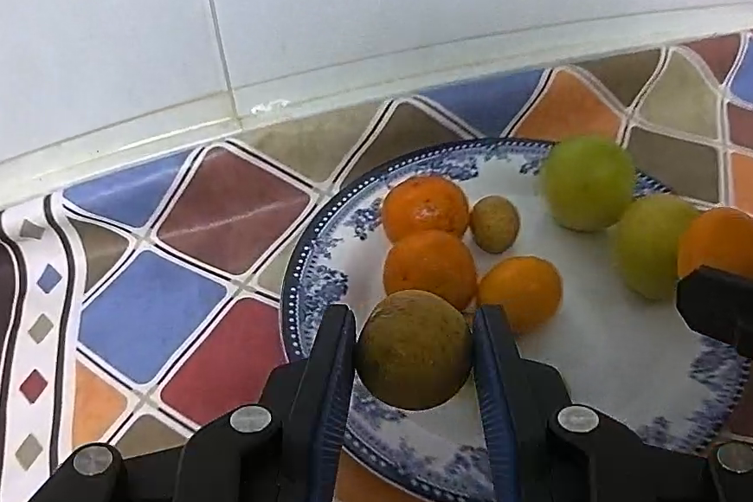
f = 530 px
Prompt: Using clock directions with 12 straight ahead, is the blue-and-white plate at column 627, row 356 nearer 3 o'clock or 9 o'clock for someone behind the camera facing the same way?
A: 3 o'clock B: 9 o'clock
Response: A: 3 o'clock

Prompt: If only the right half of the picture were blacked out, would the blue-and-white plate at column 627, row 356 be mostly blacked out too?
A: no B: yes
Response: B: yes

